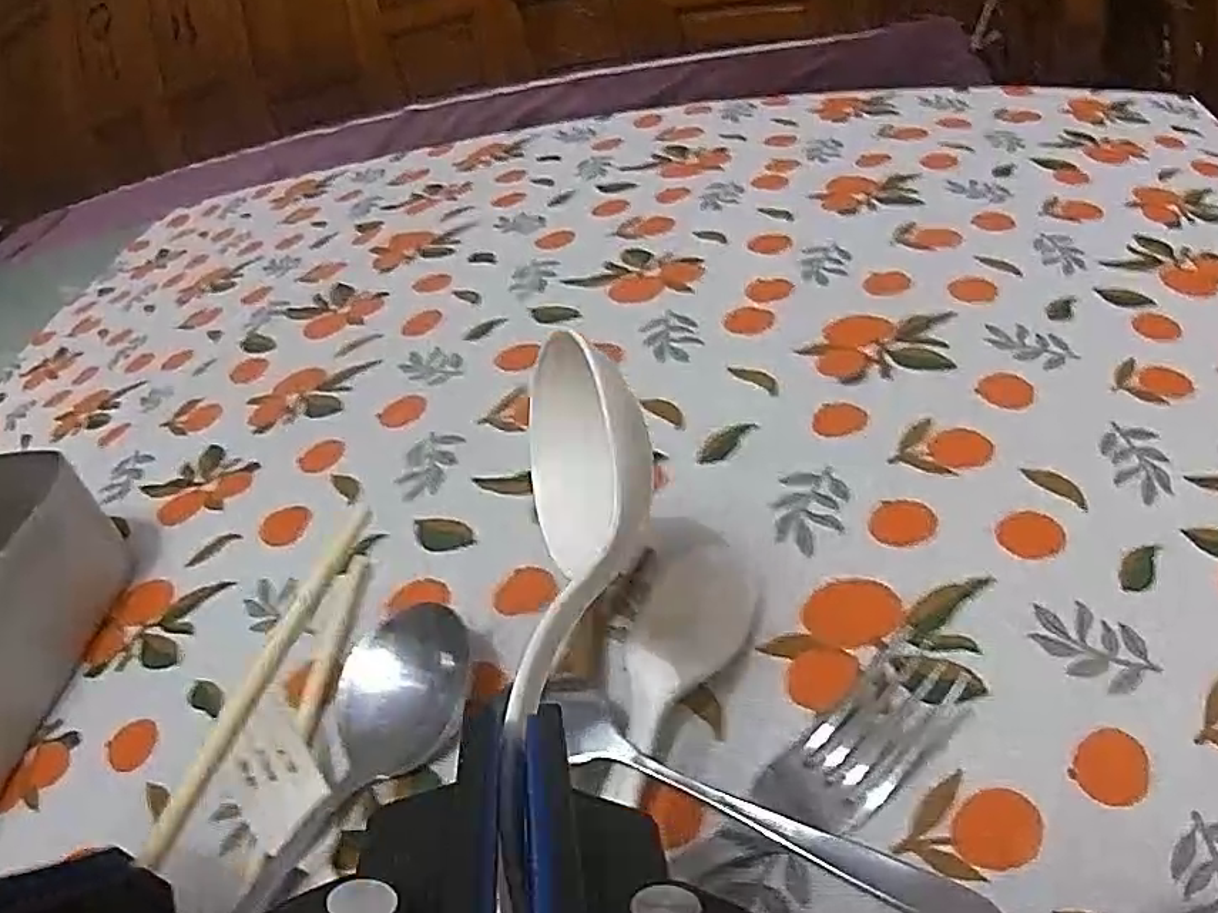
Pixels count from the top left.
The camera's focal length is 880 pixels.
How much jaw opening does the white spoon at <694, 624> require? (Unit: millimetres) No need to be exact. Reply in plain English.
The span of the white spoon at <694, 624> from edge to edge is 29 millimeters.
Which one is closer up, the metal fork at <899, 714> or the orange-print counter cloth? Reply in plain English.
Out of the metal fork at <899, 714> and the orange-print counter cloth, closest to the camera is the metal fork.
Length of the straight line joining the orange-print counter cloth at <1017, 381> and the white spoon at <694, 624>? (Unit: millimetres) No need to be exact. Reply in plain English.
The segment joining the orange-print counter cloth at <1017, 381> and the white spoon at <694, 624> has a length of 155 millimeters.
